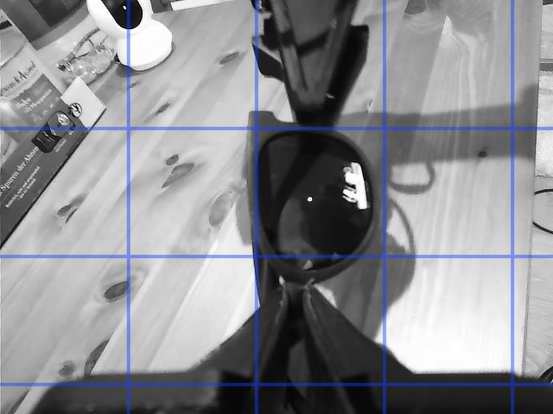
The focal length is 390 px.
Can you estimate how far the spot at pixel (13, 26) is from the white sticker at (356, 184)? I'd say 22.8 in.
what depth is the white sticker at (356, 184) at Maybe 5.6 in.
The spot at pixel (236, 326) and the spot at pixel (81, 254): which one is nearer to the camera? Pretty sure it's the spot at pixel (236, 326).
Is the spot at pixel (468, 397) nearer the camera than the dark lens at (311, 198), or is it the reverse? The spot at pixel (468, 397) sits closer.
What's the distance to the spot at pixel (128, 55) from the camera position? Maybe 21.8 in.
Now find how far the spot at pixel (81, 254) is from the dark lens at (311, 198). That's roughly 12.3 in.
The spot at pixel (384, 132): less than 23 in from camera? yes
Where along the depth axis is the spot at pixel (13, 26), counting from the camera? Its depth is about 20.1 in.
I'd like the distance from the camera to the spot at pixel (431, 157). I'd say 12.2 in.
